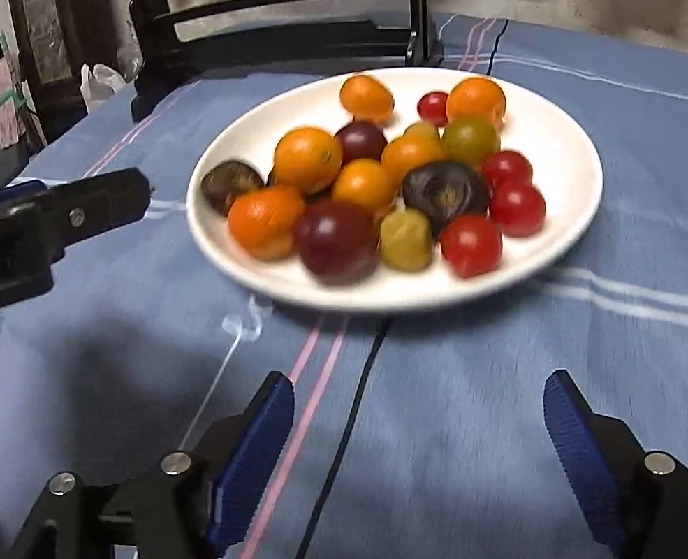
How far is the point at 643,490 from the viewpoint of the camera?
0.199 ft

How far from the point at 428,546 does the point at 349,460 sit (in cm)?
4.6

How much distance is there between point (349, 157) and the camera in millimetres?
254

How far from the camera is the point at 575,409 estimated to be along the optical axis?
0.287 ft

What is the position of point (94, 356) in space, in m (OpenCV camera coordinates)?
(-0.149, 0.045, 0.220)

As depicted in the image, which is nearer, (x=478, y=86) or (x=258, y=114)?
(x=478, y=86)

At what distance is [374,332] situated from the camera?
201 millimetres

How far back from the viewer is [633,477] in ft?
0.21

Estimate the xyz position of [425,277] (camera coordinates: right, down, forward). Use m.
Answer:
(0.040, -0.001, 0.211)

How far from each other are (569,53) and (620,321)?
39.0 centimetres

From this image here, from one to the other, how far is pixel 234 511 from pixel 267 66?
19.83 inches

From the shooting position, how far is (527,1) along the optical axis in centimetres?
80.2

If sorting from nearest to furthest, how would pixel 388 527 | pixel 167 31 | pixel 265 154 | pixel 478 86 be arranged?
pixel 388 527 → pixel 478 86 → pixel 265 154 → pixel 167 31

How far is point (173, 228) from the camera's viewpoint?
0.28m

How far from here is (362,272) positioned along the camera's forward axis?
22.0cm

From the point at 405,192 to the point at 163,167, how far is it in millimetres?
245

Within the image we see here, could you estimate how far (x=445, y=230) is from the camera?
0.20m

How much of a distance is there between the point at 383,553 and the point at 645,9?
1.12 m

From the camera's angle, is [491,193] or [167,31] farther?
[167,31]

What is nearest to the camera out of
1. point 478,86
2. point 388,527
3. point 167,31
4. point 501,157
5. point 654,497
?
point 654,497

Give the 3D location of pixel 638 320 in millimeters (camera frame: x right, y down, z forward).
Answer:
(143, 22, 174)

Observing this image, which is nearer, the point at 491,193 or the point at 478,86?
the point at 491,193

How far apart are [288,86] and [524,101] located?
25.5 cm
